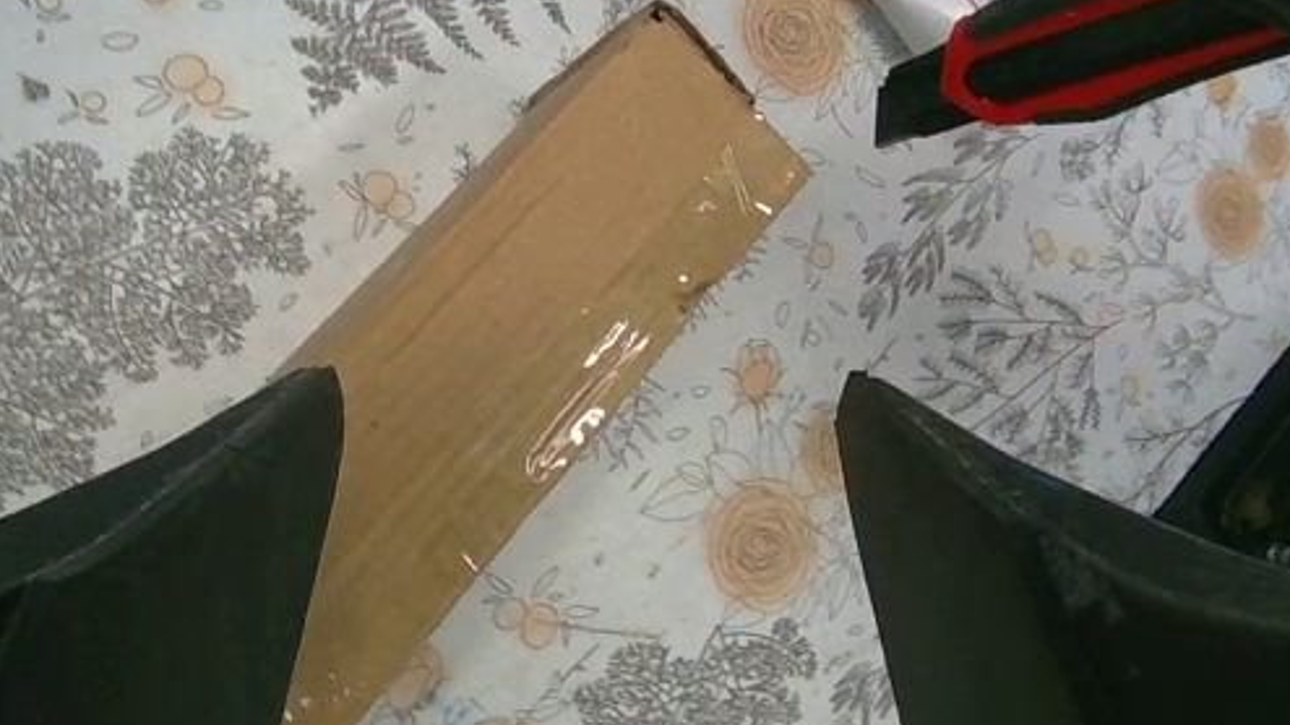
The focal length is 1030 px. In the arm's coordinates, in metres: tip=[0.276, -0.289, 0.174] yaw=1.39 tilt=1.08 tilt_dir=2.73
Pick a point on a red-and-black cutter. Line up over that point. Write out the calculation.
Red-and-black cutter: at (1090, 50)
Where the gripper would land: (480, 404)
Offset right in the image ≈ 0.109 m
Offset up in the image ≈ 0.072 m
Image right, in the arm's axes = (cos(yaw), sin(yaw)) = (cos(1.39), sin(1.39)) = (0.180, 0.984)
Image up, in the arm's axes = (-sin(yaw), cos(yaw)) = (-0.984, 0.180)
Move = offset right × image right + offset up × image up = 0.109 × (0.180, 0.984) + 0.072 × (-0.984, 0.180) = (-0.051, 0.120) m
New position = tip + move = (0.276, -0.289) + (-0.051, 0.120) = (0.225, -0.169) m
Distance to move = √((-0.051)² + 0.120²) = 0.130 m
Already lined up (within 0.02 m)? 0.130 ≥ 0.02, so no
